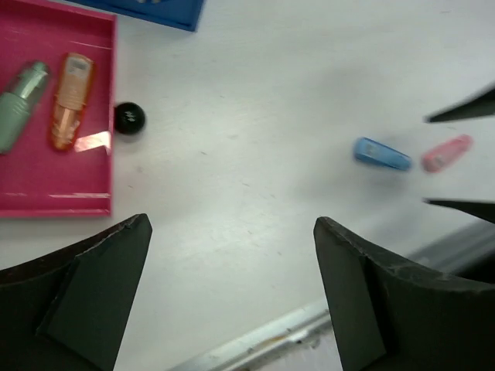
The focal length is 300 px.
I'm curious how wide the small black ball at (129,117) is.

2.6 cm

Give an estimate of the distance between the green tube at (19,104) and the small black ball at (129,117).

8.6 cm

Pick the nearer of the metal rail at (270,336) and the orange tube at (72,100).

The orange tube

